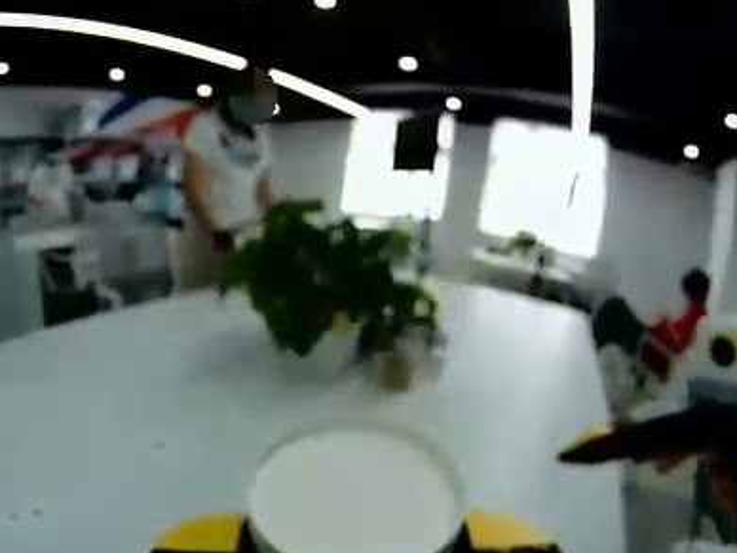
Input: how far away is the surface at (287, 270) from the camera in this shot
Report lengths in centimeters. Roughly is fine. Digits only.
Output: 65
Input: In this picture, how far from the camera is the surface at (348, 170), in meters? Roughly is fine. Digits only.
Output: 5.48
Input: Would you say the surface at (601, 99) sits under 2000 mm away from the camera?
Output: No.
